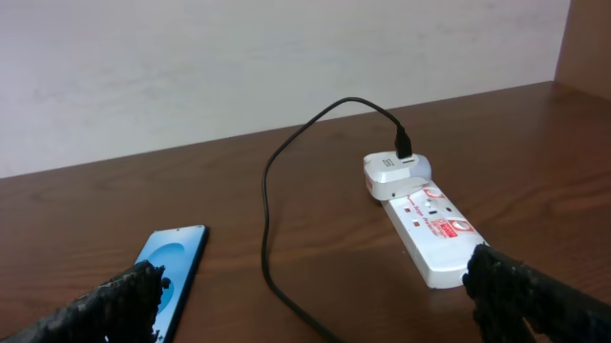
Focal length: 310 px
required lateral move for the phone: left
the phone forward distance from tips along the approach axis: 19.8 cm
